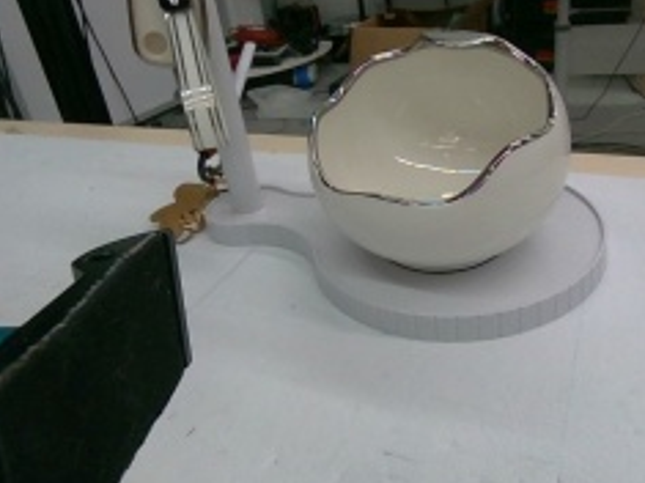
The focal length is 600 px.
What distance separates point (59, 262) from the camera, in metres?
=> Estimated at 0.41m.
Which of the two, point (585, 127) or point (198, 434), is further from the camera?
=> It would be point (585, 127).
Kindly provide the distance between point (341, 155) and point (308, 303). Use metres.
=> Roughly 0.08m.
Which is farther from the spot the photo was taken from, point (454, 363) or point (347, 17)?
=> point (347, 17)
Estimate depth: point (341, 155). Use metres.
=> That's 0.32m.
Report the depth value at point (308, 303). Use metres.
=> 0.33m or so.
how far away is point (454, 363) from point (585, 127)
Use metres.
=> approx 2.07m
